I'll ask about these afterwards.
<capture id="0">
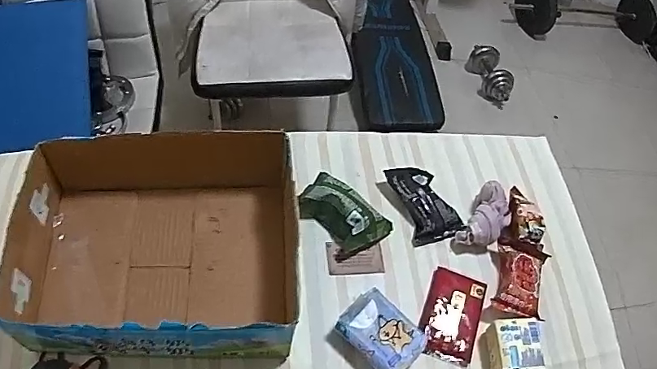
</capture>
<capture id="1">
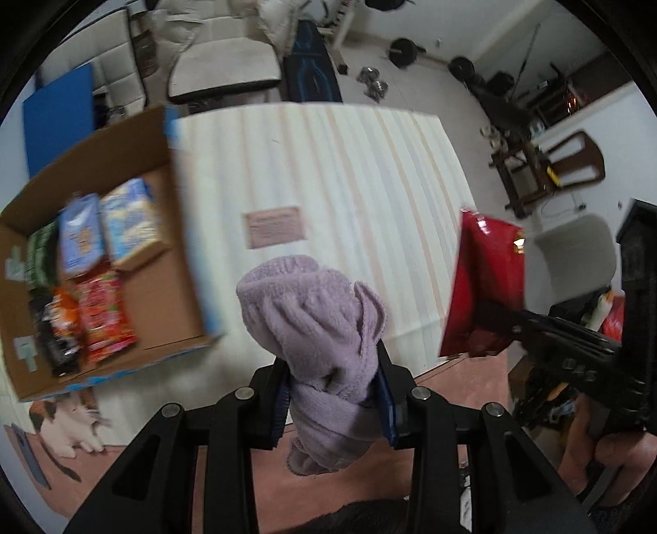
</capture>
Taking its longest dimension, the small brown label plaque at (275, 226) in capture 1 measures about 0.068 m.
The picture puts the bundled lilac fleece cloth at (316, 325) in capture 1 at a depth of 0.086 m.
